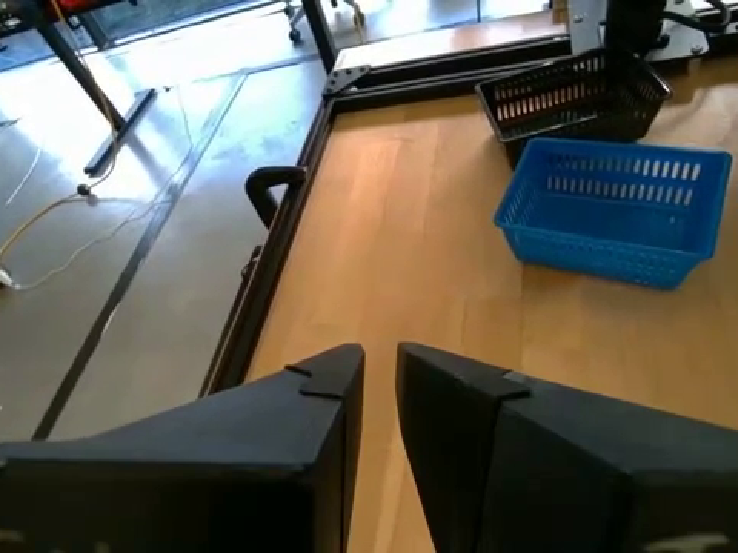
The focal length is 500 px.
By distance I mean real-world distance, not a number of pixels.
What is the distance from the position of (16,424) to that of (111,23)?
3.242 meters

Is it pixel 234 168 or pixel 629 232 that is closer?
pixel 629 232

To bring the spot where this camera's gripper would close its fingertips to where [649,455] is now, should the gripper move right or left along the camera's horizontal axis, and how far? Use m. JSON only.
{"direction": "right", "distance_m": 0.022}

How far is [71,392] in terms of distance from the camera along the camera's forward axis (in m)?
1.862

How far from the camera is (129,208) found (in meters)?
2.650

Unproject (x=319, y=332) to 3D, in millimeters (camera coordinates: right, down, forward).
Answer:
(-50, 55, 490)

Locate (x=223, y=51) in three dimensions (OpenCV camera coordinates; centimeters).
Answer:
(-102.2, -157.9, 343.8)

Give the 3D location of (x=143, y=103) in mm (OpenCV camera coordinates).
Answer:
(-1574, -1208, 3378)

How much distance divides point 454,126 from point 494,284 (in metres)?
0.272

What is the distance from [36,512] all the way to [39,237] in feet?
10.804

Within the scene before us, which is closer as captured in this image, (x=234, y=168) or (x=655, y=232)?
(x=655, y=232)

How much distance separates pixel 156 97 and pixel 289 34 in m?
1.049

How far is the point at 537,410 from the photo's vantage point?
0.201ft

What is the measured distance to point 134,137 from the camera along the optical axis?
125.04 inches

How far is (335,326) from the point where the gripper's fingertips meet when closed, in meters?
0.381

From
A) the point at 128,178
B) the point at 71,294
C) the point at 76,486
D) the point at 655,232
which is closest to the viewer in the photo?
the point at 76,486

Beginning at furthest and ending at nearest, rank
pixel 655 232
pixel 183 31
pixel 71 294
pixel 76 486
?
pixel 183 31 → pixel 71 294 → pixel 655 232 → pixel 76 486

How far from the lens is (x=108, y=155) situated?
10.150 feet

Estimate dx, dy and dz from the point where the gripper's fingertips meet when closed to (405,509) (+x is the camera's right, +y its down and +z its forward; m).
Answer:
(0.023, 0.149, 0.253)

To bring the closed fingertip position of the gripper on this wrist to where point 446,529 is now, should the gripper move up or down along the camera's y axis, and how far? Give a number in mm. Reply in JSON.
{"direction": "down", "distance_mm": 19}

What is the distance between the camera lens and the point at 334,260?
21.68 inches

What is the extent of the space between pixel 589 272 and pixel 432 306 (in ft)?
0.455

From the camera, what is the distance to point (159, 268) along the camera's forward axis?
2224 millimetres

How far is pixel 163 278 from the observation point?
216.5 cm

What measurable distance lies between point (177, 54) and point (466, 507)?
4190 millimetres

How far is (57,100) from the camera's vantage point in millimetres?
3821

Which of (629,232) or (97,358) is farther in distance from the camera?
(97,358)
